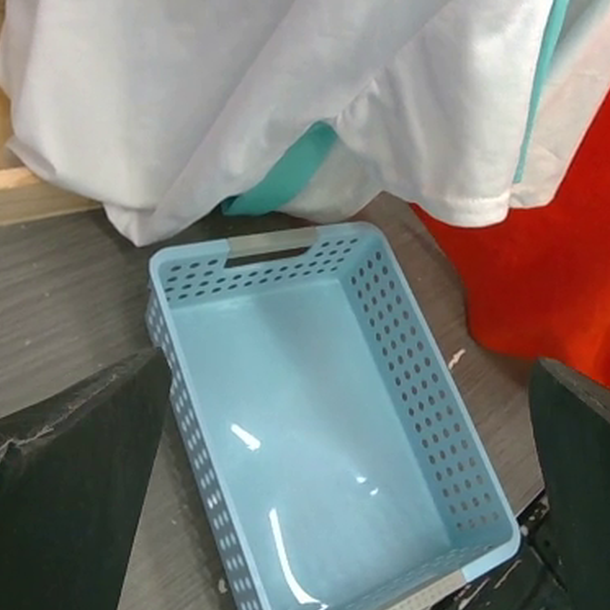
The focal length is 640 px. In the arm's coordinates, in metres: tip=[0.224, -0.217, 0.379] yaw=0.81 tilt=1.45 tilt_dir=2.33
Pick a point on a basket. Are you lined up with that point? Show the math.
Basket: at (350, 493)
Where the gripper would land if lowered vertically: (126, 570)
Offset right in the image ≈ 0.167 m
Offset up in the image ≈ 0.072 m
Image right, in the arm's axes = (cos(yaw), sin(yaw)) = (cos(0.81), sin(0.81)) = (0.689, 0.724)
Image up, in the arm's axes = (-sin(yaw), cos(yaw)) = (-0.724, 0.689)
Move = offset right × image right + offset up × image up = 0.167 × (0.689, 0.724) + 0.072 × (-0.724, 0.689) = (0.063, 0.171) m
Target = tip + move = (0.224, -0.217) + (0.063, 0.171) = (0.287, -0.046) m
Length of the move = √(0.063² + 0.171²) = 0.182 m
Lined up (within 0.02 m)? 0.182 ≥ 0.02, so no
